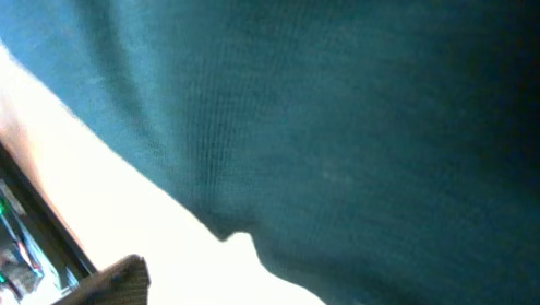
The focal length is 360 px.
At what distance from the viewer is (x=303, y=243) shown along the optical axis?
10.5 cm

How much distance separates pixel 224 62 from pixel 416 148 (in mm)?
53

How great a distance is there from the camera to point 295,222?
0.104 metres

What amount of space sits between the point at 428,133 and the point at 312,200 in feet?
0.123

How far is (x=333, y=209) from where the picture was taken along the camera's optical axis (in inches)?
3.73

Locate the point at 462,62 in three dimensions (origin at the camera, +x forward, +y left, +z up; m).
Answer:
(0.063, -0.035, 0.016)

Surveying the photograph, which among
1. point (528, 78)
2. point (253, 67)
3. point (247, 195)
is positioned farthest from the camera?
point (247, 195)

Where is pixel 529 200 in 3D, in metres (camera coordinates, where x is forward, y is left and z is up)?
(0.066, -0.051, -0.009)

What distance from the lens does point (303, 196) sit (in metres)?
0.100

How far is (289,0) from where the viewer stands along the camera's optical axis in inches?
3.02

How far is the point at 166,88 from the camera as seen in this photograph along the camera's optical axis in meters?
0.110

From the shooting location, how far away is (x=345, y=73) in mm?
78

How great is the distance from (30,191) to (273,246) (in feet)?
1.275

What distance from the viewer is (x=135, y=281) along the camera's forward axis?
0.295 feet

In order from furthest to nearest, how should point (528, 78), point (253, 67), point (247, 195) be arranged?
1. point (247, 195)
2. point (253, 67)
3. point (528, 78)

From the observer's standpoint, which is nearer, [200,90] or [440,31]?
[440,31]

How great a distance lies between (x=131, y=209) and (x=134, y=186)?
0.029 metres

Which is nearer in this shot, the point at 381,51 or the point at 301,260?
the point at 381,51

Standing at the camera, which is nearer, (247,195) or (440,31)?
(440,31)

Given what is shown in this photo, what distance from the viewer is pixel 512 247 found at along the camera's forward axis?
0.071m

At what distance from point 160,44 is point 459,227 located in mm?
92

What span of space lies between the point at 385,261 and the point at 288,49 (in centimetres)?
5.8

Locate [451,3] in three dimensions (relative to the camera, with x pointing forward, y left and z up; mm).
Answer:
(60, -32, 26)
